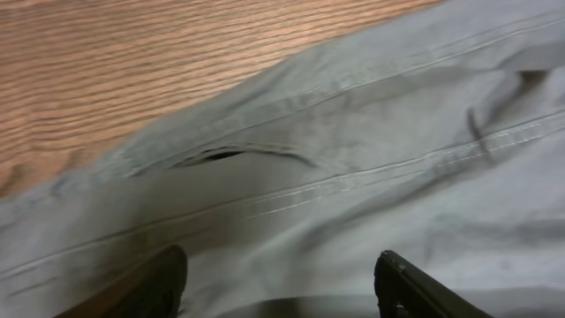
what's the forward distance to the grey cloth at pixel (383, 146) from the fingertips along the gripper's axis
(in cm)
About 10.2 cm
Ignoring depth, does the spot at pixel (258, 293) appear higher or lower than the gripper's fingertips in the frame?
Lower
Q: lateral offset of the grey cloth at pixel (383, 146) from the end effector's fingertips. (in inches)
Right: 2.6 in
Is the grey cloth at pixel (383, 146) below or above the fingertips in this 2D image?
Above
